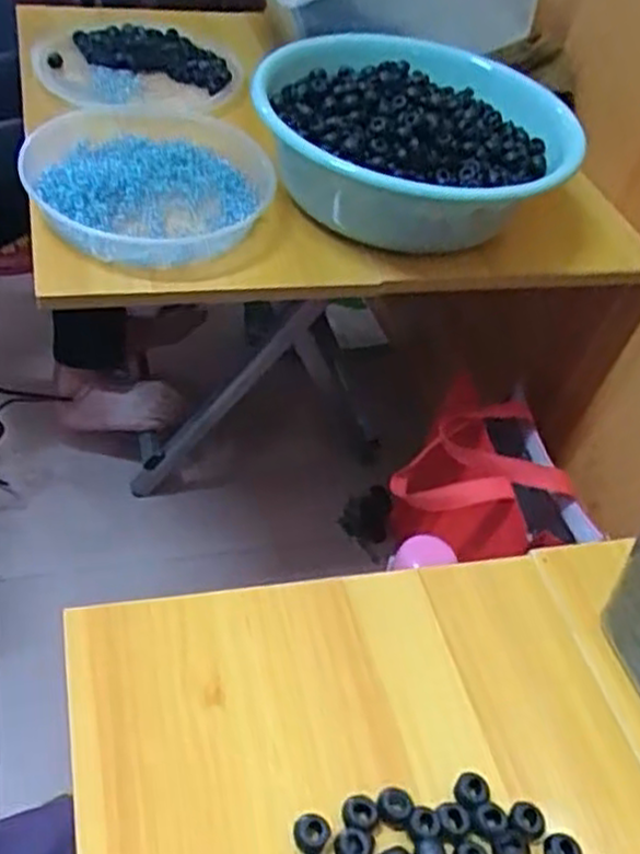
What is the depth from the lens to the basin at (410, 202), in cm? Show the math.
Opposite edges: (249, 84), (579, 167)
Physical size across the view ~ 32.2 cm
Size in pixels = sqrt((579 - 249)**2 + (167 - 84)**2) = 340 px
Focal length ~ 800 px
Depth = focal length * physical size / size in pixels = 800 * 32.2 / 340 = 75.8 cm
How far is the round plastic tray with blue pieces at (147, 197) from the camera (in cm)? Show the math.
Opposite edges: (18, 175), (275, 191)
Physical size across the view ~ 25.4 cm
Size in pixels = sqrt((275 - 18)**2 + (191 - 175)**2) = 257 px
Depth = focal length * physical size / size in pixels = 800 * 25.4 / 257 = 79.1 cm
